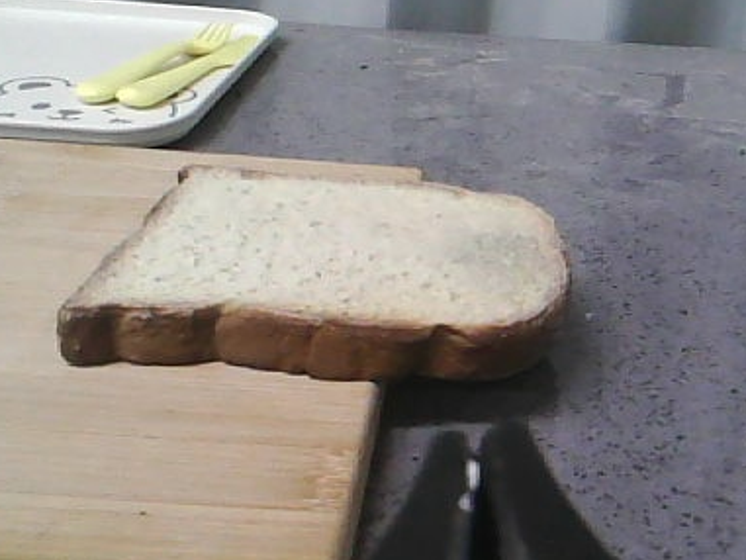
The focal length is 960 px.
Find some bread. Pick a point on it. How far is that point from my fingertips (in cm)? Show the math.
Where the fingertips would meet: pixel (494, 500), depth ≈ 11.7 cm
Bread: pixel (329, 273), depth ≈ 28.5 cm
Ahead = object depth - fingertip depth = 28.5 - 11.7 = 16.8 cm
Right of the fingertips ≈ -4.4 cm
Down from the fingertips ≈ -2.1 cm
Distance = sqrt(ahead^2 + right^2 + down^2) = sqrt(16.8^2 + (-4.4)^2 + (-2.1)^2) = 17.5 cm
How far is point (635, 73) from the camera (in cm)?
65.0
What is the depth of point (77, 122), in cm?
48.0
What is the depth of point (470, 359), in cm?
26.4
